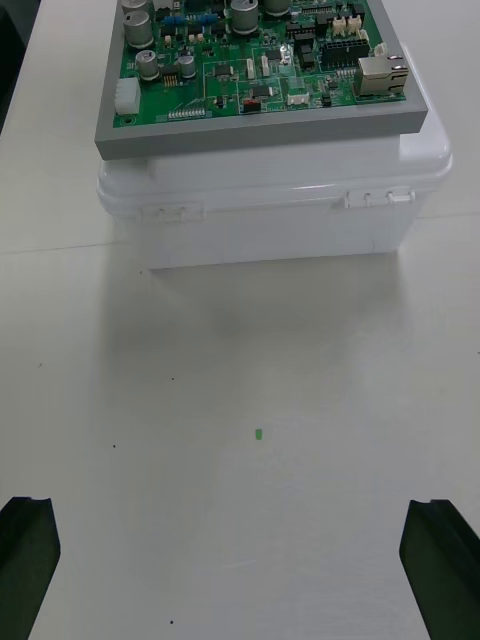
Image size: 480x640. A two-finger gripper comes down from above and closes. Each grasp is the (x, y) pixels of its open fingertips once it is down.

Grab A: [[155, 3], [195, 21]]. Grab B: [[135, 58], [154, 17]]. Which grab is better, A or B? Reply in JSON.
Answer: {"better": "B", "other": "misses"}

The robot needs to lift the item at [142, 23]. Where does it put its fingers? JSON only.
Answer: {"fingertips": [[111, 44], [168, 31]]}

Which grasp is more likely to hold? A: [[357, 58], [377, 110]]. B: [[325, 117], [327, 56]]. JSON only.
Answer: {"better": "A", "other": "misses"}

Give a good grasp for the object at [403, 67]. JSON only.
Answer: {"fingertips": [[369, 49], [396, 118]]}

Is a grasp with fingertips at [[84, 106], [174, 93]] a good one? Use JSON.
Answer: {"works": true}

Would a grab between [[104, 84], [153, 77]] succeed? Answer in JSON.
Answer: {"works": false, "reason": "slips"}

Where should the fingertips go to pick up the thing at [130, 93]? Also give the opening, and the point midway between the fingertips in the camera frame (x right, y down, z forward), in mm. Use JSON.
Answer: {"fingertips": [[103, 101], [156, 97]], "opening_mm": 34, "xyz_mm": [-64, -136, 239]}

